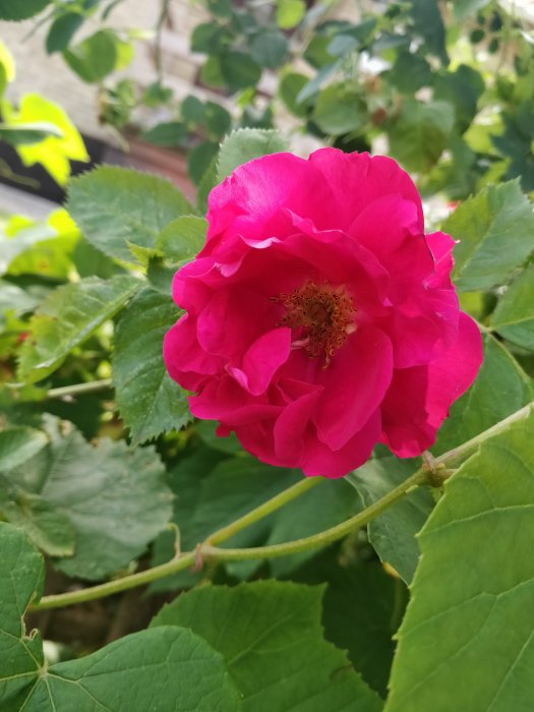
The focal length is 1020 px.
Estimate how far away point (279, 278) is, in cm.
24.1
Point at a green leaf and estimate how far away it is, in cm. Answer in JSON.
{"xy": [274, 646], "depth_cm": 27.9}
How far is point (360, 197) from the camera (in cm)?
22.5
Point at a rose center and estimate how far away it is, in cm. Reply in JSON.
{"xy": [318, 318], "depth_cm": 24.9}
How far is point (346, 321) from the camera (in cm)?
24.2
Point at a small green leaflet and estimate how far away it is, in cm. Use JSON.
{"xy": [147, 368], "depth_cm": 26.8}
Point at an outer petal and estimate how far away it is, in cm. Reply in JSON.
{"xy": [429, 393], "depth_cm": 23.5}
